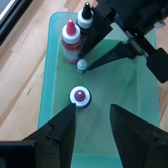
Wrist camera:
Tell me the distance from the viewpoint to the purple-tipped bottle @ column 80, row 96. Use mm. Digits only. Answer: 201
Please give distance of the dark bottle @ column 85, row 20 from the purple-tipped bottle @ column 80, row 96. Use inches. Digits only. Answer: 4.5
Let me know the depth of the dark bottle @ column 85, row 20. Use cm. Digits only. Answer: 22.8
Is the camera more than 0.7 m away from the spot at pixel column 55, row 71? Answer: no
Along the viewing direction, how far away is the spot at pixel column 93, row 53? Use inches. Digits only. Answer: 12.7
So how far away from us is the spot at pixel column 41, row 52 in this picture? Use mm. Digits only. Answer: 319
